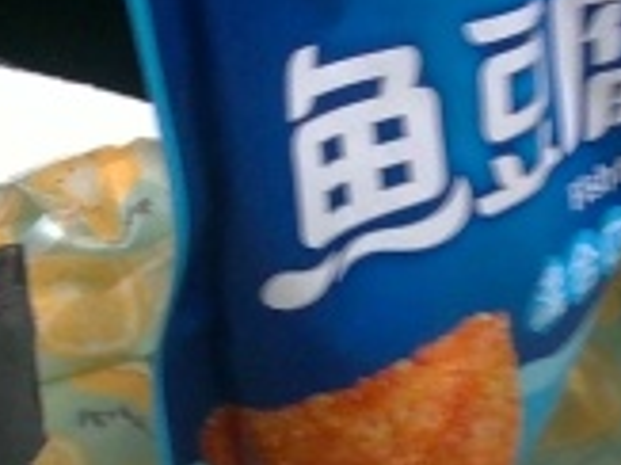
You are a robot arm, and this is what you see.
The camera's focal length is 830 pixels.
The distance separating the bag near column 420, row 184 and pixel column 249, row 5 is roughly 4.7 centimeters.
The distance from pixel column 318, row 127 to pixel column 493, row 74 is 3.9 centimeters.
Along the camera's viewing axis, the bag near column 420, row 184 is 14.0 centimeters out.
Looking through the camera, pixel column 249, row 5 is about 10.7 centimeters away.
